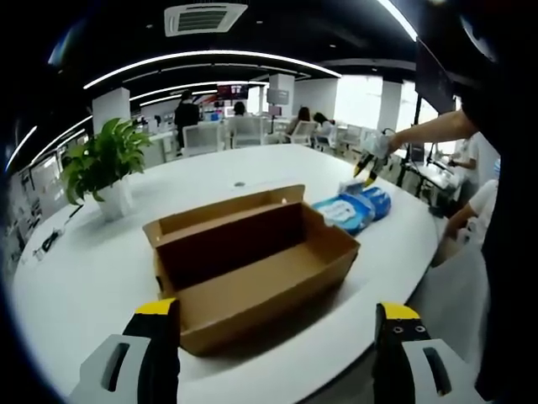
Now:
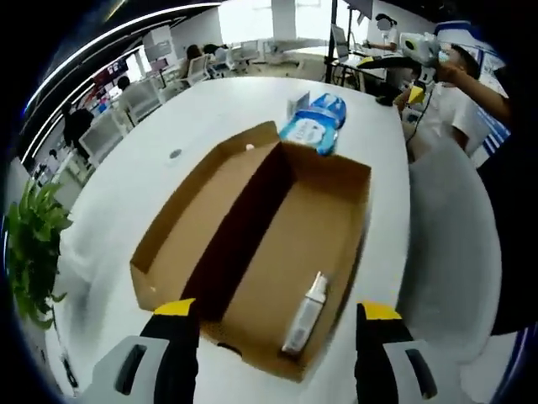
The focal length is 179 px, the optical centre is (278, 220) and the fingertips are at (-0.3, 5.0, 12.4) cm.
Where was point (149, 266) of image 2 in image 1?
[168, 232]
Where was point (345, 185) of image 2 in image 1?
[330, 251]
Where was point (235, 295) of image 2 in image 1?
[202, 283]
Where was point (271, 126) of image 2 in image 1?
[301, 189]
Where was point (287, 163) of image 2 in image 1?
[301, 222]
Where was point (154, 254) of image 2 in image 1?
[176, 229]
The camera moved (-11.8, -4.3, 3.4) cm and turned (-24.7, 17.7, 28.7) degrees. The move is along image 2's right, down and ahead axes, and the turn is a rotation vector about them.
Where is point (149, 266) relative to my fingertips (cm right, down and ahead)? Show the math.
In image 1: (168, 232)
Lens distortion: too large to triangulate
Depth by eye ≈ 25.1 cm
Right of the camera ≈ -23.0 cm
Down from the camera ≈ 8.1 cm
From the fingertips = (right, down, depth) - fingertips = (-23.0, 8.1, 25.1) - (-0.3, 5.0, 12.4) = (-22.7, 3.1, 12.7) cm
Between the fingers? no
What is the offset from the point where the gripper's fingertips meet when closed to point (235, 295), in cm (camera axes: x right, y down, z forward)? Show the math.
In image 1: (202, 283)
Lens distortion: significant, but it mostly cancels in the depth
Corrected for the turn = (202, 283) rotated by (24.7, -17.7, -28.7) degrees = (165, 254)
Shift in x = 165 - 235 = -70 px
Pixels from centre = 165 - 278 = -113 px
Depth = (focal length × move right - pixels from centre × move ahead) / shift = (179 × (-11.8) - (-113) × 3.4) / (-70) = (-2112.2 - (-384.2)) / (-70) = -1728 / (-70) = 24.7 cm
Right of the camera ≈ -6.4 cm
Down from the camera ≈ 11.2 cm
From the fingertips = (right, down, depth) - fingertips = (-6.4, 11.2, 24.7) - (-0.3, 5.0, 12.4) = (-6.1, 6.2, 12.3) cm
Between the fingers? no
